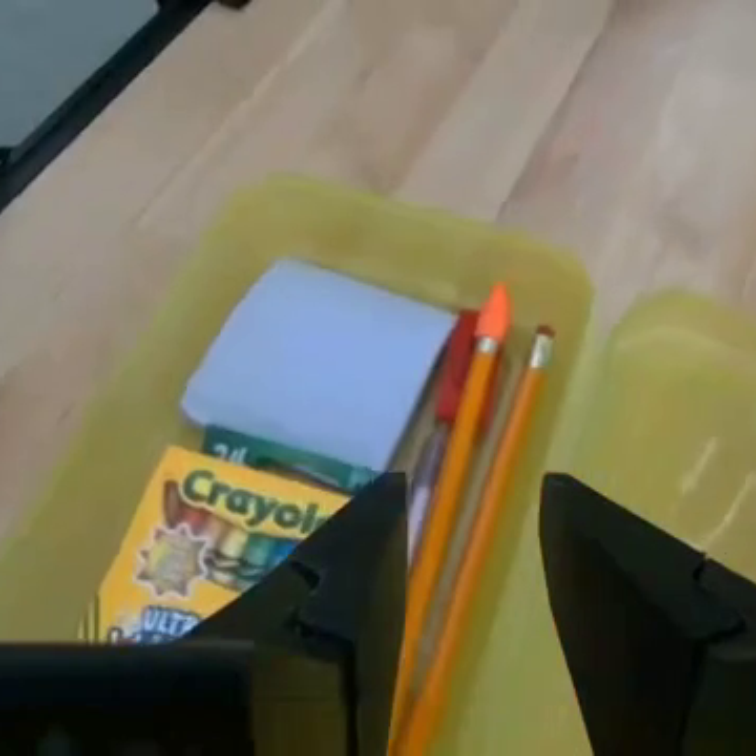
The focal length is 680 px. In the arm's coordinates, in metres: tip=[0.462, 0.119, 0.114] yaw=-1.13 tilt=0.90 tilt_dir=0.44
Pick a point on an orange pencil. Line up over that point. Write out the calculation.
Orange pencil: at (418, 727)
Going straight down, the gripper lands at: (448, 632)
Error right in the picture ≈ -0.009 m
Error up in the picture ≈ -0.026 m
Picture right, in the arm's axes = (cos(yaw), sin(yaw)) = (cos(-1.13), sin(-1.13)) = (0.427, -0.904)
Picture up, in the arm's axes = (-sin(yaw), cos(yaw)) = (0.904, 0.427)
Move = error right × picture right + error up × picture up = -0.009 × (0.427, -0.904) + (-0.026) × (0.904, 0.427) = (-0.027, -0.003) m
New position = tip + move = (0.462, 0.119) + (-0.027, -0.003) = (0.435, 0.116) m
Distance to move = √((-0.027)² + (-0.003)²) = 0.027 m
Lined up before the move (within 0.02 m)? 0.027 ≥ 0.02, so no
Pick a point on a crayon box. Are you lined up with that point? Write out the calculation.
Crayon box: at (223, 517)
Going straight down, the gripper lands at: (448, 632)
Error right in the picture ≈ -0.067 m
Error up in the picture ≈ 0.027 m
Picture right, in the arm's axes = (cos(yaw), sin(yaw)) = (cos(-1.13), sin(-1.13)) = (0.427, -0.904)
Picture up, in the arm's axes = (-sin(yaw), cos(yaw)) = (0.904, 0.427)
Move = error right × picture right + error up × picture up = -0.067 × (0.427, -0.904) + 0.027 × (0.904, 0.427) = (-0.004, 0.072) m
New position = tip + move = (0.462, 0.119) + (-0.004, 0.072) = (0.458, 0.191) m
Distance to move = √((-0.004)² + 0.072²) = 0.072 m
Lined up (within 0.02 m)? 0.072 ≥ 0.02, so no
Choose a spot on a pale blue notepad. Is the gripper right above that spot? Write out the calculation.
Pale blue notepad: at (307, 379)
Going straight down, the gripper lands at: (448, 632)
Error right in the picture ≈ -0.049 m
Error up in the picture ≈ 0.083 m
Picture right, in the arm's axes = (cos(yaw), sin(yaw)) = (cos(-1.13), sin(-1.13)) = (0.427, -0.904)
Picture up, in the arm's axes = (-sin(yaw), cos(yaw)) = (0.904, 0.427)
Move = error right × picture right + error up × picture up = -0.049 × (0.427, -0.904) + 0.083 × (0.904, 0.427) = (0.054, 0.080) m
New position = tip + move = (0.462, 0.119) + (0.054, 0.080) = (0.516, 0.199) m
Distance to move = √(0.054² + 0.080²) = 0.097 m
Lined up (within 0.02 m)? 0.097 ≥ 0.02, so no
